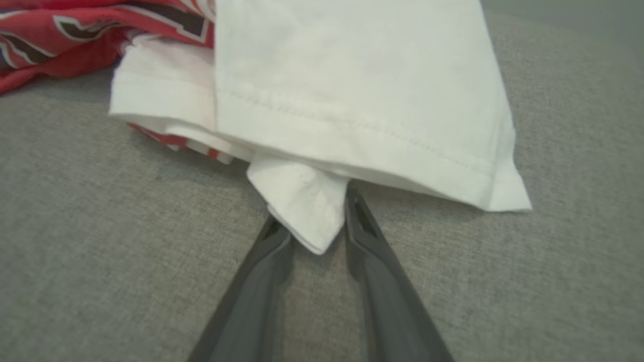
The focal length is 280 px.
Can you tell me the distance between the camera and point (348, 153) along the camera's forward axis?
7.7cm

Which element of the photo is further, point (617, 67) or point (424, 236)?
point (617, 67)

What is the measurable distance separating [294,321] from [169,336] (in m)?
0.036

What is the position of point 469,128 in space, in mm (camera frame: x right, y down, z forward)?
(47, -17, 91)

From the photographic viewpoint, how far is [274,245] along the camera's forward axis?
7.4 centimetres

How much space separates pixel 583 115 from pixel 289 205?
0.163 m

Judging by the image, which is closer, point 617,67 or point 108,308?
point 108,308

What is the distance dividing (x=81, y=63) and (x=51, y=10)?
3.6 cm

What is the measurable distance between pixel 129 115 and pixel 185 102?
17 mm

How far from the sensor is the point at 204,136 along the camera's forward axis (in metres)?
0.084

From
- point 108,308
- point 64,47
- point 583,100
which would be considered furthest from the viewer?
point 583,100

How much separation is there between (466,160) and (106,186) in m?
0.129

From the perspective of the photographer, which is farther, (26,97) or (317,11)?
(26,97)

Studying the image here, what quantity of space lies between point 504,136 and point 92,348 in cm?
14.9

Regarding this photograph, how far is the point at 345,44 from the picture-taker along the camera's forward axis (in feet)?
0.271

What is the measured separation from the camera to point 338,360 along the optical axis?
0.258 ft

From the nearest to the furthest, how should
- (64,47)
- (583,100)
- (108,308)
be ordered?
(108,308)
(64,47)
(583,100)

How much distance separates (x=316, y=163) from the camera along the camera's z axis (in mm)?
78

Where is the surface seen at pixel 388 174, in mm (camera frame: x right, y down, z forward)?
(19, -2, 80)

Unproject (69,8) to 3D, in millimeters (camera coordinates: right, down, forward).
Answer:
(-97, -66, 96)

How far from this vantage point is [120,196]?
0.325 feet

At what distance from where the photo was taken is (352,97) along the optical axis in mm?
79

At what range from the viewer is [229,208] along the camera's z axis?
0.326 feet
